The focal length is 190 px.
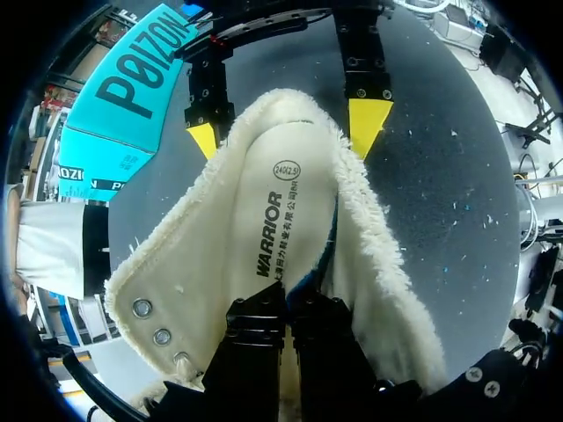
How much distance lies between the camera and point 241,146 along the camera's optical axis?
0.313 ft

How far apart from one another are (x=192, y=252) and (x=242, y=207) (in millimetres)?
42

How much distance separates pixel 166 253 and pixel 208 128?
6.9 centimetres

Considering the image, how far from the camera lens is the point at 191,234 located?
0.264ft

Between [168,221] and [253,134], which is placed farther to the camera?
[253,134]

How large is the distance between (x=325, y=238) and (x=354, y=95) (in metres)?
0.073

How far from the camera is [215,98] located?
0.272ft

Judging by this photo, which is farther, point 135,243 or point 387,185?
point 135,243

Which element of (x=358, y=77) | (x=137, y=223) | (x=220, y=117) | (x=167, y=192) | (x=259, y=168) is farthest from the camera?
(x=137, y=223)

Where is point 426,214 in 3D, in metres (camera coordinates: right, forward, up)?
(0.085, 0.093, 0.003)

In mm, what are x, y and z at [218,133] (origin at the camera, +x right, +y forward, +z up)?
(-40, 91, 48)

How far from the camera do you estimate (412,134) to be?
96 mm

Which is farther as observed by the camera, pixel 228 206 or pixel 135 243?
pixel 135 243

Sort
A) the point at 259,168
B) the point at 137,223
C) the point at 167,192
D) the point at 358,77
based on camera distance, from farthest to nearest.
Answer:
the point at 137,223
the point at 167,192
the point at 259,168
the point at 358,77

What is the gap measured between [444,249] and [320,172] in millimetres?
94

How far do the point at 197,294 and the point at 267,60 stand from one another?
21.8cm

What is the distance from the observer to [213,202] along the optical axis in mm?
88

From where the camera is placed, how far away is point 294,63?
13.0 cm

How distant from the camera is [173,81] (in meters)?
0.205

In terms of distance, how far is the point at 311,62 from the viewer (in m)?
0.124

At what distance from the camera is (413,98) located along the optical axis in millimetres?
94

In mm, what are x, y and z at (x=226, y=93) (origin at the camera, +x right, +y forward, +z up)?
(-39, 90, 77)
